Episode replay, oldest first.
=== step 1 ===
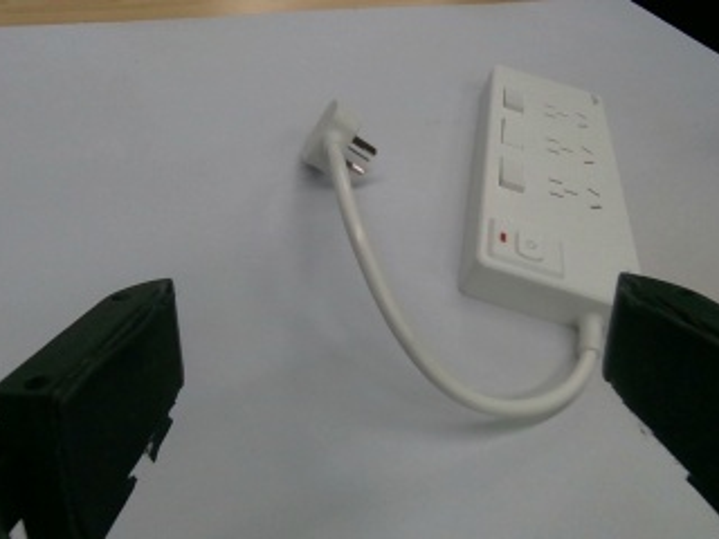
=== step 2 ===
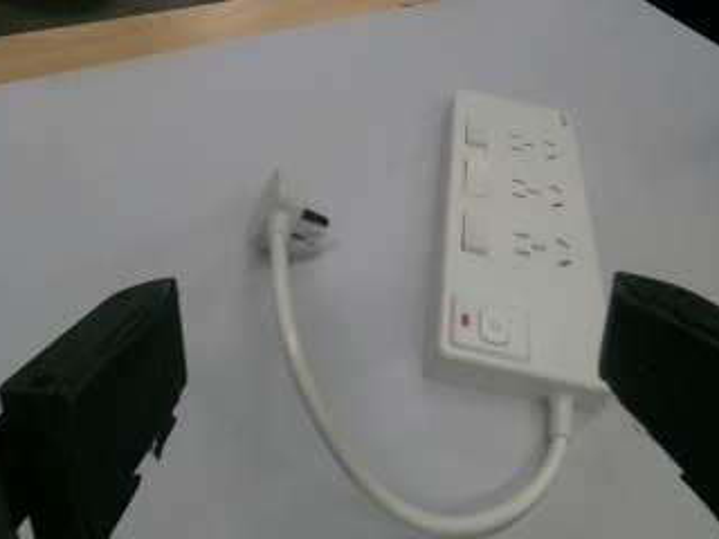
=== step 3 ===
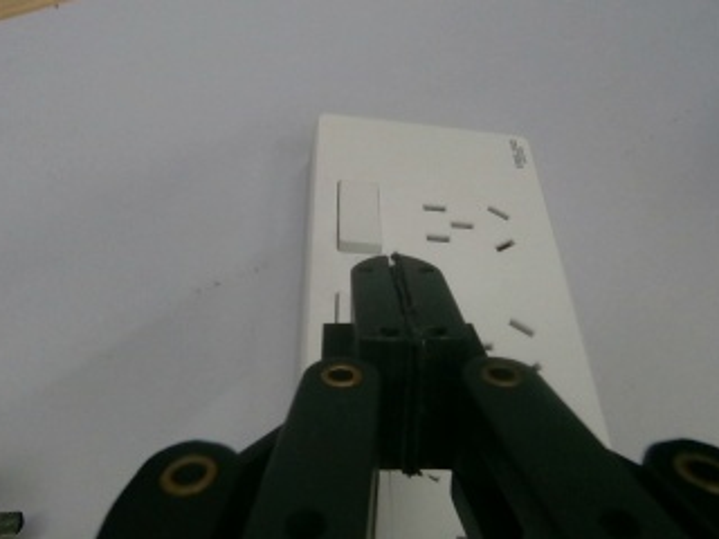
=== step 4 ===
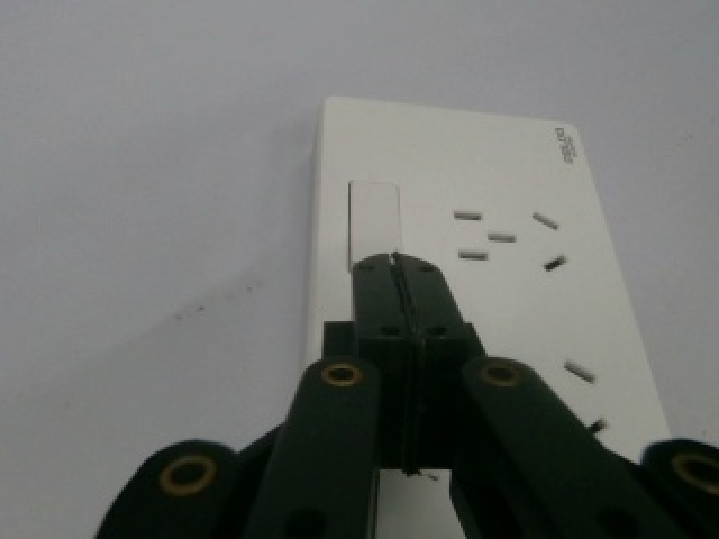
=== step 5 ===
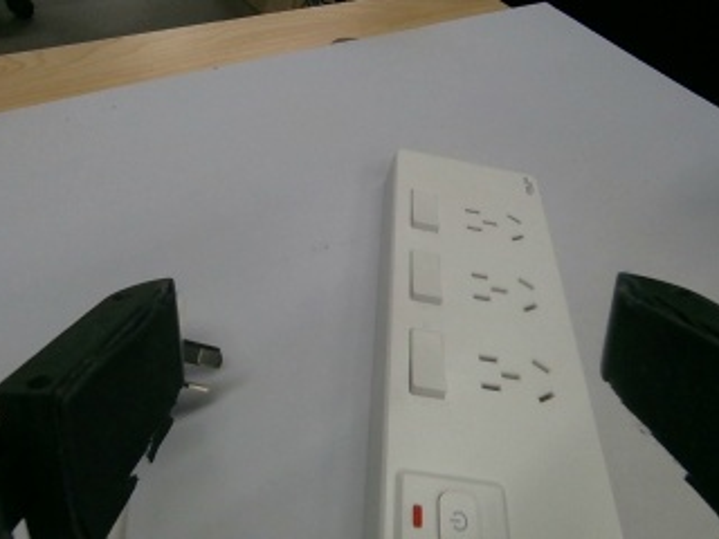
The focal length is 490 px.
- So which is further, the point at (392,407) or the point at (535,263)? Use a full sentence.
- Between the point at (392,407) and the point at (535,263), the greater distance from the camera belongs to the point at (535,263).
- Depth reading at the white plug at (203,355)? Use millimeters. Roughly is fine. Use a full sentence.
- From where the picture was taken, the white plug at (203,355) is about 179 mm away.
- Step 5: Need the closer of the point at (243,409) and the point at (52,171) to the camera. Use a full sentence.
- Checking the point at (243,409) against the point at (52,171), the one with less depth is the point at (243,409).
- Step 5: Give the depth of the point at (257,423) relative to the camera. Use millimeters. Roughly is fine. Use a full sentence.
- Relative to the camera, the point at (257,423) sits at a depth of 190 mm.
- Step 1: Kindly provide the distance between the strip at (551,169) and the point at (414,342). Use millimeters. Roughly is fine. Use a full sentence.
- The point at (414,342) lies at a distance from the strip at (551,169) of about 169 mm.
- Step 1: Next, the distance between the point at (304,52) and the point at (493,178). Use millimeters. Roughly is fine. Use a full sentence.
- distance from the point at (304,52) to the point at (493,178) is roughly 195 mm
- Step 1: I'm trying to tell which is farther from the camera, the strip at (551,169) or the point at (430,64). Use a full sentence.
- Between the strip at (551,169) and the point at (430,64), the greater distance from the camera belongs to the point at (430,64).
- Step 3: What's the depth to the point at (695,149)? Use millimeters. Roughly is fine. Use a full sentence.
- The point at (695,149) sits 251 mm from the camera.
